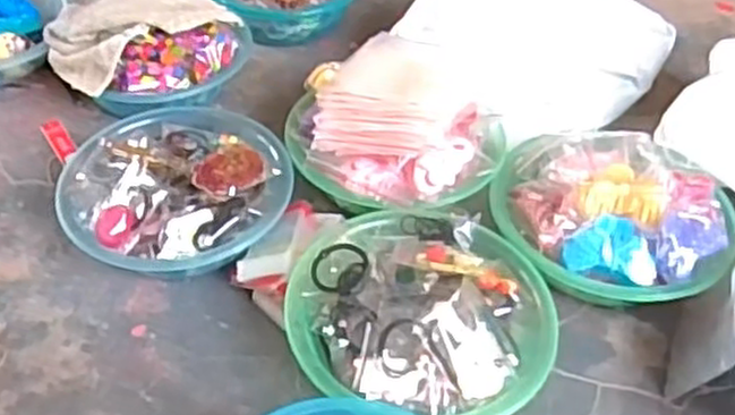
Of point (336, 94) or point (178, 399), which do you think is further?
point (336, 94)

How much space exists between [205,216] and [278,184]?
95mm

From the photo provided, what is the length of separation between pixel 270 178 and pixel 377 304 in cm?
19.7

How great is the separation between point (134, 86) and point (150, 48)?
0.161 feet

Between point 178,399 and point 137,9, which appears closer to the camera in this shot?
point 178,399

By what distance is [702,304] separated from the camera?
0.873m

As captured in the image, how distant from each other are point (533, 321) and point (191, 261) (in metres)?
0.327

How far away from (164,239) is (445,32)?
1.460 ft

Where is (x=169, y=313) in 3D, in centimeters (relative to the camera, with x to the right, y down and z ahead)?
(-19.7, 10.5, 84.3)

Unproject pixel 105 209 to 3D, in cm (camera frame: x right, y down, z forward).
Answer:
(-26.3, 0.2, 84.6)

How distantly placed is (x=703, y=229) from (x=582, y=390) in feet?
0.633

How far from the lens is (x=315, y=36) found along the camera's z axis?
1.206 meters

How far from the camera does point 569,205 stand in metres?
0.853

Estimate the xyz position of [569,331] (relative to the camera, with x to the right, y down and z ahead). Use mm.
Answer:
(196, 121, 855)

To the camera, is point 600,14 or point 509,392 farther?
point 600,14

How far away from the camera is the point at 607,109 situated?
1116 mm

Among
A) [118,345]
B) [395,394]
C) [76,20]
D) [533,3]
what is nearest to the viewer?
[395,394]

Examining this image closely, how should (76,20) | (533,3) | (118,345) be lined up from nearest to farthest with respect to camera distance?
1. (118,345)
2. (76,20)
3. (533,3)

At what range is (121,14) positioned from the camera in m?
1.010

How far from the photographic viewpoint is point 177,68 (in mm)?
998

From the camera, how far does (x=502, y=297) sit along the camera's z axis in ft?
2.619

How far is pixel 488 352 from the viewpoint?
0.751 metres

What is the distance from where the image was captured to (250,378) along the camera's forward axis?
2.584ft
